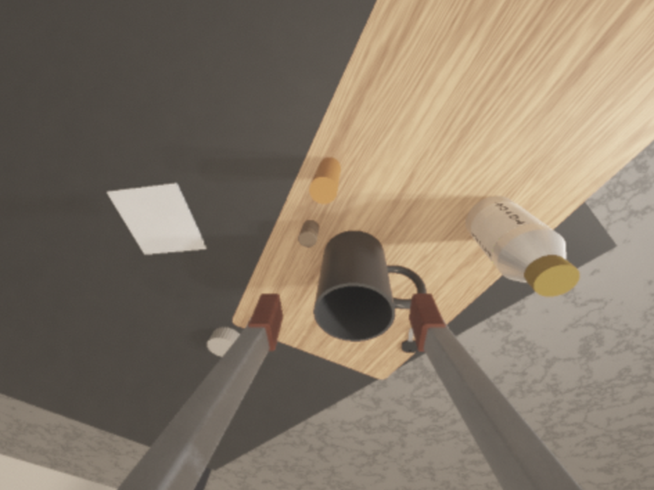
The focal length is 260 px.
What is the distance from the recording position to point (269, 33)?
206 mm

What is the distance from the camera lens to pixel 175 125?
25.1 cm

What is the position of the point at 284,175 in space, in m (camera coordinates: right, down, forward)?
(-0.043, -0.072, 0.267)

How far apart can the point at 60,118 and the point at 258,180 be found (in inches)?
7.66

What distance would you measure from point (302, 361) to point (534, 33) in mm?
473

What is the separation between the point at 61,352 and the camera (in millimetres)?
472

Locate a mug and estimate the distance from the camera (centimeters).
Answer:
[358,303], 29.2 centimeters

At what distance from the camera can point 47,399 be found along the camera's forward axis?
568 millimetres

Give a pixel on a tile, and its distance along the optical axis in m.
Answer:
(158, 218), 0.306 m

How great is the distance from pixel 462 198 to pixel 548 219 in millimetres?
97

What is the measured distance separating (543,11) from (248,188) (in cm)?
28.6

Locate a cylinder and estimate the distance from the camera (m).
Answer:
[326, 182], 0.199 m

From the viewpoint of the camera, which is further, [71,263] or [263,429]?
[263,429]

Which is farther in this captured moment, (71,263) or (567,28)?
(71,263)

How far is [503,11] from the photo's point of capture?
0.18m

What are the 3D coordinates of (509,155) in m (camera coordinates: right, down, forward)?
(0.173, -0.084, 0.236)

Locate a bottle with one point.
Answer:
(521,245)

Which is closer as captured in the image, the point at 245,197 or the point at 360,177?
the point at 360,177

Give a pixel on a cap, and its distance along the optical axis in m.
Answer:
[222,341], 0.388 m

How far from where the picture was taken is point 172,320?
0.40m

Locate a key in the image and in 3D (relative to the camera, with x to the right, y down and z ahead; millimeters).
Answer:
(409, 343), at (123, 147, 381)

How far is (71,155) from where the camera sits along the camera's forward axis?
27.7 cm

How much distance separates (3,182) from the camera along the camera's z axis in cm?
30.1
